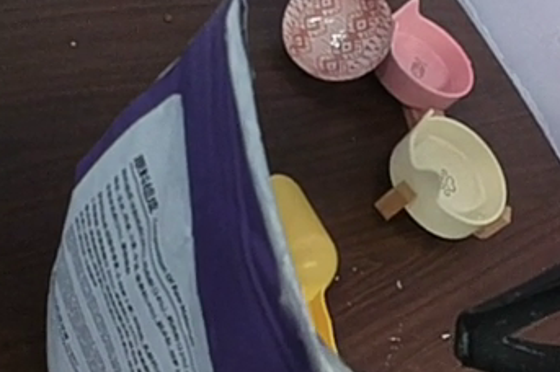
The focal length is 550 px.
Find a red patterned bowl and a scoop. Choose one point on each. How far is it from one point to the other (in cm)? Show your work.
Red patterned bowl: pixel (340, 17), depth ≈ 57.8 cm
Scoop: pixel (314, 255), depth ≈ 44.2 cm
Offset across the image ≈ 26.0 cm
Depth offset = 57.8 - 44.2 = 13.6 cm
Distance = sqrt(offset across the image^2 + depth offset^2) = sqrt(26.0^2 + 13.6^2) = 29.3 cm
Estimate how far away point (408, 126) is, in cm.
61.6
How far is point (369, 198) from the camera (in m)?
0.546
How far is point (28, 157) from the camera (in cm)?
38.6
